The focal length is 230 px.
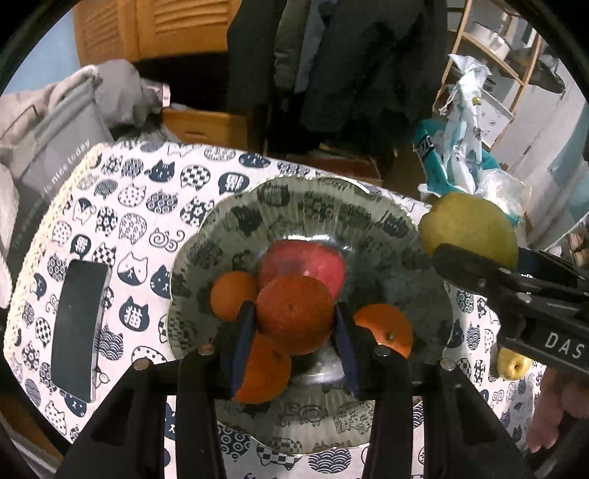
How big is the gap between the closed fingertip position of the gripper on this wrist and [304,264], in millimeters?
36

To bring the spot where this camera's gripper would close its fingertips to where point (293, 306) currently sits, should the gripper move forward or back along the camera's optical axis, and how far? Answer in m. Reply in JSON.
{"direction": "back", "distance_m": 0.028}

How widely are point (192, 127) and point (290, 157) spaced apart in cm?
34.9

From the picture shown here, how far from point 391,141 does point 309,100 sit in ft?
0.93

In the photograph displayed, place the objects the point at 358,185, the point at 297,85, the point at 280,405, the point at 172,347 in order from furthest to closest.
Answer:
1. the point at 297,85
2. the point at 358,185
3. the point at 280,405
4. the point at 172,347

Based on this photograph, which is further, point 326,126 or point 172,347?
point 326,126

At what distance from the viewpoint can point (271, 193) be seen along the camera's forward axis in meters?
0.25

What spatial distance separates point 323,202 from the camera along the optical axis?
0.834ft

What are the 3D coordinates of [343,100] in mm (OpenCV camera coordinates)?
(99, -291, 367)

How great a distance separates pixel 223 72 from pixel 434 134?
648 mm

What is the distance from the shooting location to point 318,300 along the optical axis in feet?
0.35

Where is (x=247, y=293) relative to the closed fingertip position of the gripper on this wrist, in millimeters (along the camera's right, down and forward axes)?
(-35, 0, 40)

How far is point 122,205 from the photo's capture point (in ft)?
0.73

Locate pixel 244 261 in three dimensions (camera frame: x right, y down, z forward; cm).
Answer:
(-4.9, 1.3, 22.8)

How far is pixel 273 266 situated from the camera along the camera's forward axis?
0.517ft

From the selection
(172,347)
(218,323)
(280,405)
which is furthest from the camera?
(218,323)

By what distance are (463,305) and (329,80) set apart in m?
0.41

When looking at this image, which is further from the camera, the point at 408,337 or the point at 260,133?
the point at 260,133

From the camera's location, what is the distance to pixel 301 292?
10.8cm

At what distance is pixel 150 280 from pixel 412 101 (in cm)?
58.1

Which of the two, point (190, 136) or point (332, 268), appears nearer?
point (332, 268)

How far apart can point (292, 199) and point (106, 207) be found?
9.69 inches

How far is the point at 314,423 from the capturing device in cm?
16.1

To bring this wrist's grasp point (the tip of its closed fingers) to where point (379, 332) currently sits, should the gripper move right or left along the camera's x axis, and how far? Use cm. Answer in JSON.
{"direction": "right", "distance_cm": 6.5}

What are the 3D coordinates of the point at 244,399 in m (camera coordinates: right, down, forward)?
(-0.034, 0.106, 0.130)

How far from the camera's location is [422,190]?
16.00 inches

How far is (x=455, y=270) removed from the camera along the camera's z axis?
3.81 inches
